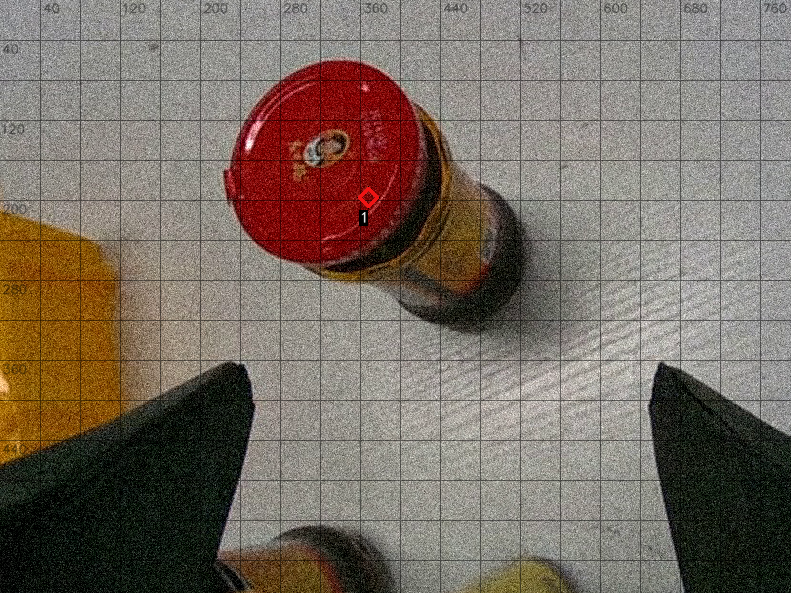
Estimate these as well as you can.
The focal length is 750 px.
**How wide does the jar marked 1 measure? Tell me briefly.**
Something like 6.1 cm.

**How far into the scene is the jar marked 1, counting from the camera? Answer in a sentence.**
I'd say 21.9 cm.

